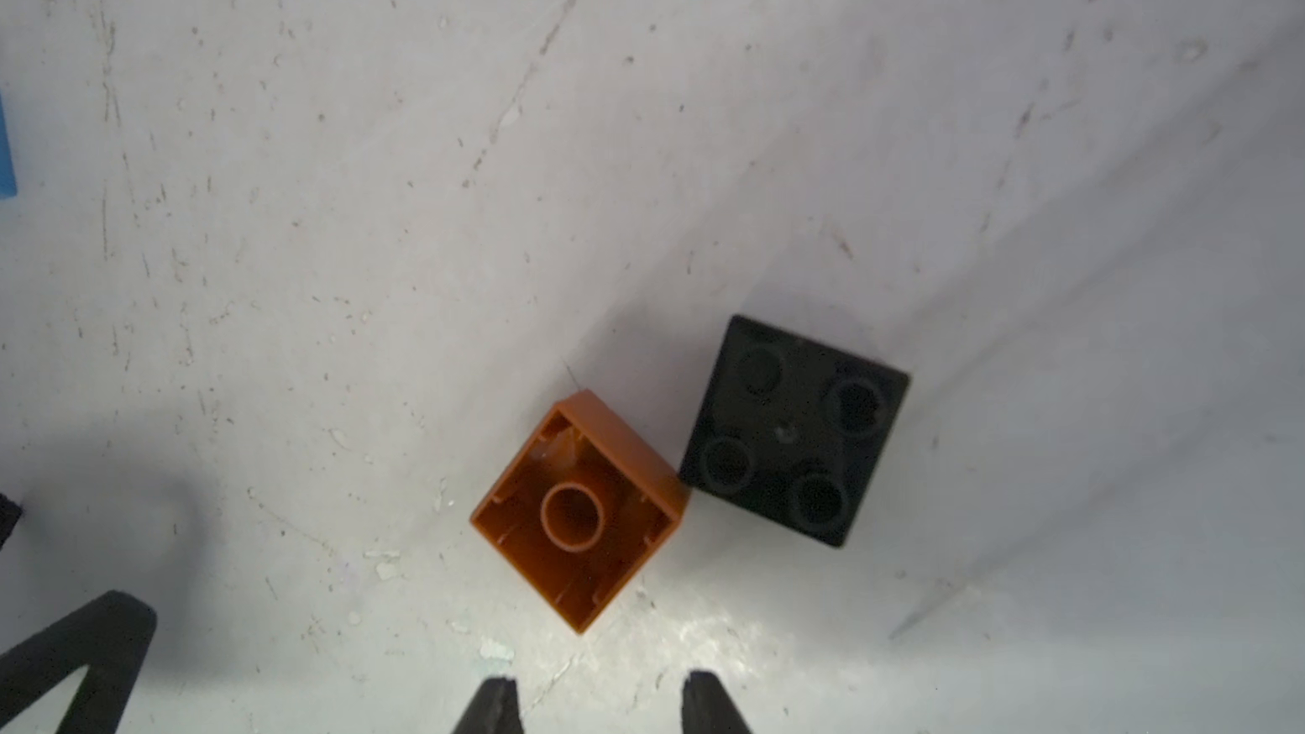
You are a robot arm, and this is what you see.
Query: If I put my fingers on the left side of the orange-brown square studded plastic brick seen at (x=584, y=505), from the camera's view, are they between the orange-brown square studded plastic brick seen at (x=584, y=505) and the black square studded plastic brick seen at (x=798, y=411)?
Result: No.
Query: If the orange-brown square studded plastic brick seen at (x=584, y=505) drifted to the left in the image and the black square studded plastic brick seen at (x=798, y=411) didn't move, would the two get closer horizontally?
Result: No.
